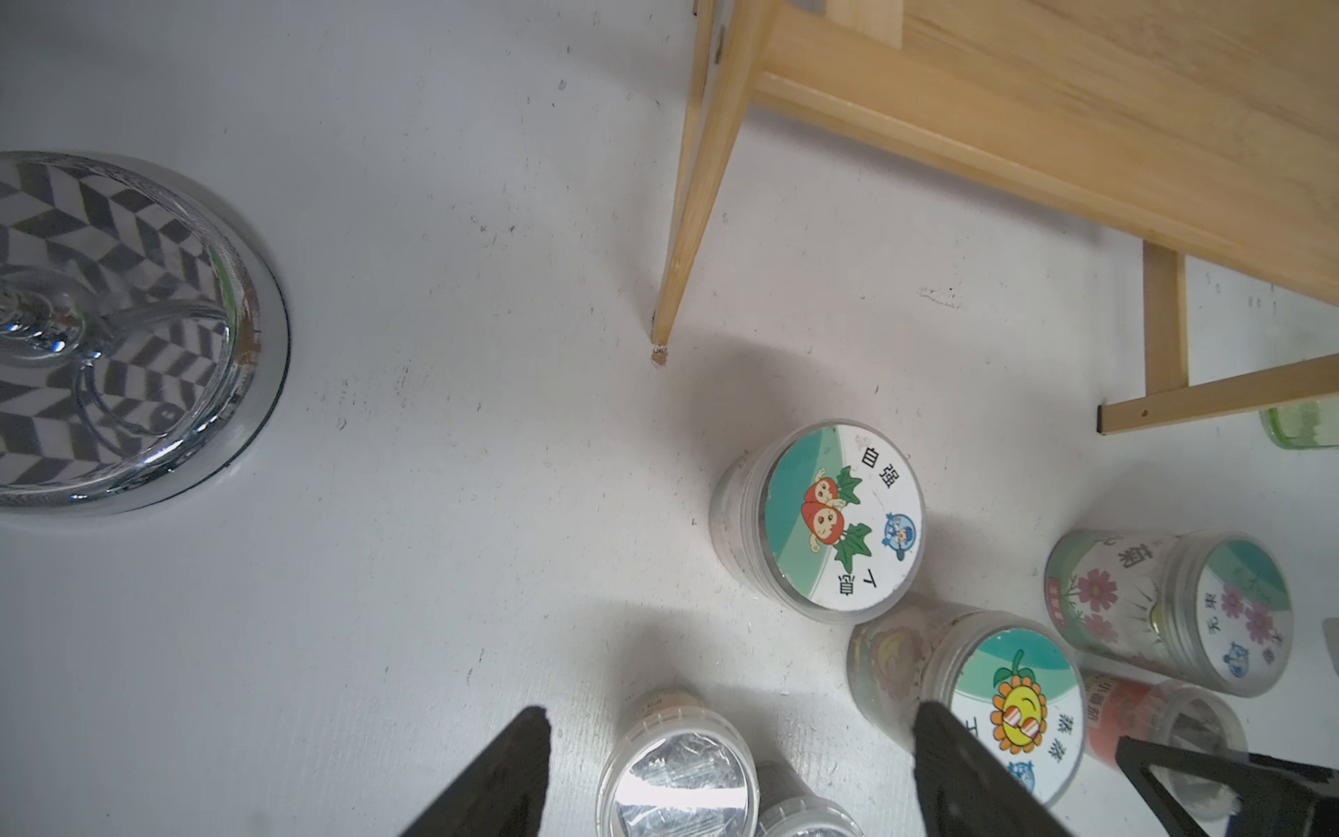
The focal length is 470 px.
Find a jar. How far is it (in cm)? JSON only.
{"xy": [1178, 605], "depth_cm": 25.3}
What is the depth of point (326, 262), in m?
0.239
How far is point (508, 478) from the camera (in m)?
0.249
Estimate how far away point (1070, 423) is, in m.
0.348
